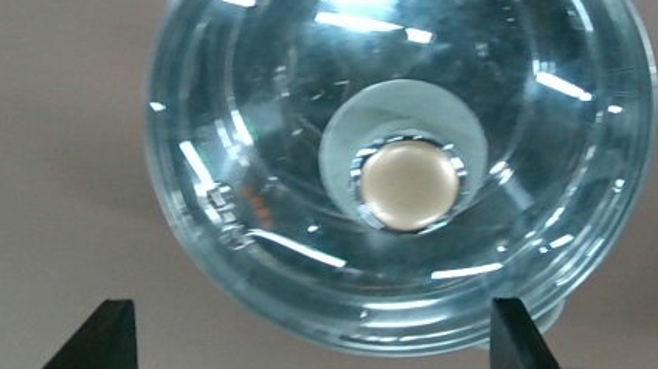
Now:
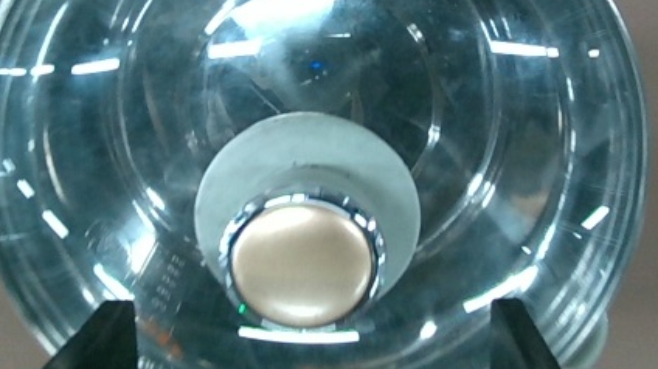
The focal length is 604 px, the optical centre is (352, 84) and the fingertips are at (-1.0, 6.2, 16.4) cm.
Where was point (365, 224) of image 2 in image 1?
[460, 170]
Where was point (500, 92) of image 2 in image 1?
[530, 112]
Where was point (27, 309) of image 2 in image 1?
[161, 175]
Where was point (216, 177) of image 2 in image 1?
[353, 111]
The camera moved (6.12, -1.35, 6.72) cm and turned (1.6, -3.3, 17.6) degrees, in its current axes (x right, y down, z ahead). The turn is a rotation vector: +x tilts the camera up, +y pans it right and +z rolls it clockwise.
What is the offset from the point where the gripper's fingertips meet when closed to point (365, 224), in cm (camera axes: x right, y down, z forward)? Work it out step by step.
Match in image 1: (460, 170)
Lens distortion: small
With the camera's turn undone = (460, 170) rotated by (-1.6, 3.3, -17.6) degrees = (520, 146)
Parallax in x = 520 - 365 = 155 px
Pixels from centre = 520 - 352 = 168 px
Depth = (focal length * move right - pixels from centre * move ahead) / parallax = (604 * 6.12 - 168 * 6.72) / 155 = (3696.48 - 1128.96) / 155 = 2567.52 / 155 = 16.6 cm
Right of the camera = (x - centre x) * depth / focal length = (365 - 352) * 16.6 / 604 = 0.4 cm
Down from the camera = (y - centre y) * depth / focal length = (224 - 84) * 16.6 / 604 = 3.8 cm
From the fingertips = (right, down, depth) - fingertips = (0.4, 3.8, 16.6) - (-1.0, 6.2, 16.4) = (1.4, -2.4, 0.2) cm
Would the fingertips close on that exact spot? no
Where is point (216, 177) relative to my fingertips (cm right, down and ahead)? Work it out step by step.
Match in image 1: (353, 111)
Lens distortion: small
With the camera's turn undone = (353, 111) rotated by (-1.6, 3.3, -17.6) degrees = (398, 121)
Parallax in x = 398 - 216 = 182 px
Pixels from centre = 398 - 352 = 46 px
Depth = (focal length * move right - pixels from centre * move ahead) / parallax = (604 * 6.12 - 46 * 6.72) / 182 = (3696.48 - 309.12) / 182 = 3387.36 / 182 = 18.6 cm
Right of the camera = (x - centre x) * depth / focal length = (216 - 352) * 18.6 / 604 = -4.2 cm
Down from the camera = (y - centre y) * depth / focal length = (177 - 84) * 18.6 / 604 = 2.9 cm
From the fingertips = (right, down, depth) - fingertips = (-4.2, 2.9, 18.6) - (-1.0, 6.2, 16.4) = (-3.2, -3.3, 2.2) cm
Would the fingertips close on that exact spot? no
